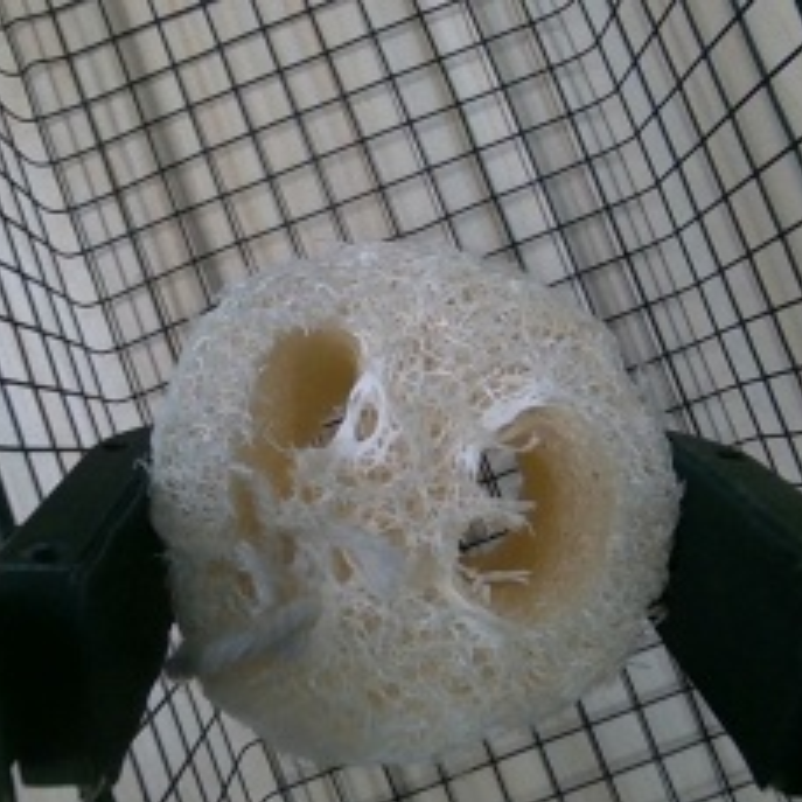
**how far apart the loofah sponge at (390, 369) and the basket at (120, 148)**
~155 millimeters.

**Judging by the image, how wide do you think the loofah sponge is?**
~52 millimeters.

